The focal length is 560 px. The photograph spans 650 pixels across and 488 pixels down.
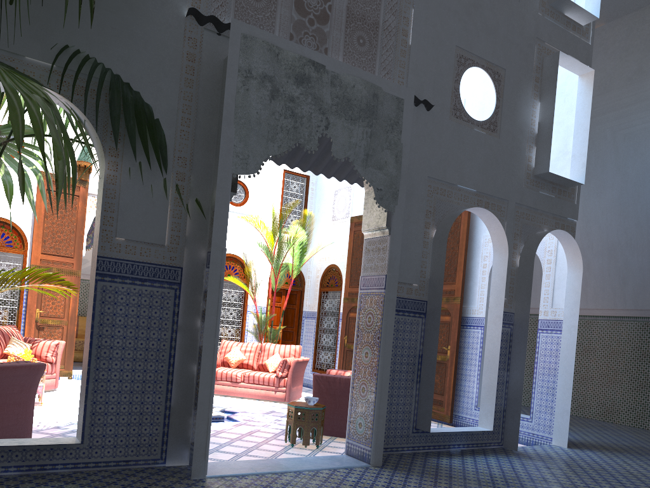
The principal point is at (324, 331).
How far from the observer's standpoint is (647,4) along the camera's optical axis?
6.86 metres

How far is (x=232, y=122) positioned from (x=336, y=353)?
5.41 m

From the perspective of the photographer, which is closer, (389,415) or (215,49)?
(215,49)

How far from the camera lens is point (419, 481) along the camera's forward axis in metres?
3.24

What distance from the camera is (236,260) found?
822cm

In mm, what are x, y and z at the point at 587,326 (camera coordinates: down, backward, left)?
(-65, -7255, -3425)

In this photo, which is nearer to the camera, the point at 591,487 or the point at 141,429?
the point at 141,429

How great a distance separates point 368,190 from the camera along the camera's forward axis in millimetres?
3675

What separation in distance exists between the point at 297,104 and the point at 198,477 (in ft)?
6.86

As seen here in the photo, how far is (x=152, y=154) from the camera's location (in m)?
2.96

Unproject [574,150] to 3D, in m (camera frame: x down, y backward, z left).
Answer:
(-1.58, -4.84, -2.17)

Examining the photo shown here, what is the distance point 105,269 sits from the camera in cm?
287

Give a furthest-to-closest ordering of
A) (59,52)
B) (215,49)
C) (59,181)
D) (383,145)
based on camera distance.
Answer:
(383,145)
(215,49)
(59,52)
(59,181)

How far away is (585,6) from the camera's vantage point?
4.85 metres

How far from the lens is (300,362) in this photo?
6776mm

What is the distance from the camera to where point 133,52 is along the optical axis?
2.89 meters

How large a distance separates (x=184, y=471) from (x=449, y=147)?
2.91m

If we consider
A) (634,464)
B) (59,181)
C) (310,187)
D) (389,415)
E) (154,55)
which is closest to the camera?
(59,181)

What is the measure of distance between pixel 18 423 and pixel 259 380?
3.42m

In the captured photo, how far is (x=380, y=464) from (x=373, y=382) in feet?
1.73

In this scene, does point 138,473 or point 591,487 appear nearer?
point 138,473

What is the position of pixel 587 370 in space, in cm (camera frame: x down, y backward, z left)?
(49, -721, -340)

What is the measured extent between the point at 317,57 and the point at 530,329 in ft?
19.3
